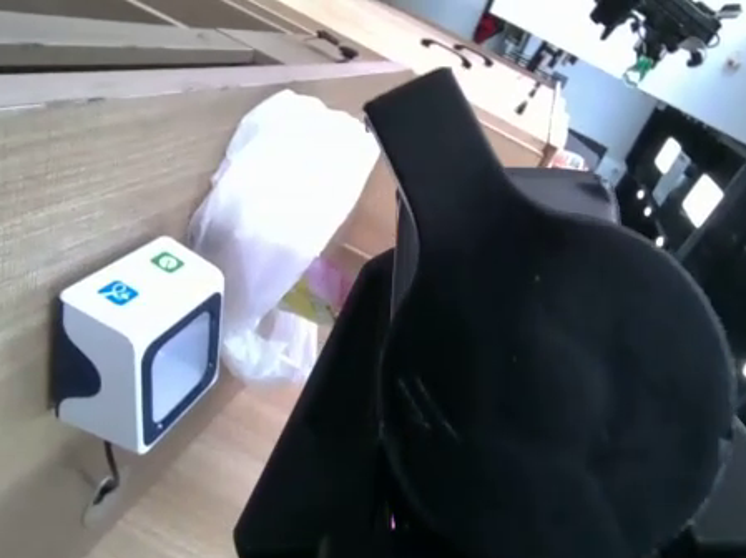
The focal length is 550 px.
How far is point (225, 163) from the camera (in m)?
0.43
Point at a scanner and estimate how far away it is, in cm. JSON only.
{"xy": [140, 347], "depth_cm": 32.4}
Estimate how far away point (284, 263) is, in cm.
41.4
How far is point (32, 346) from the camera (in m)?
0.32
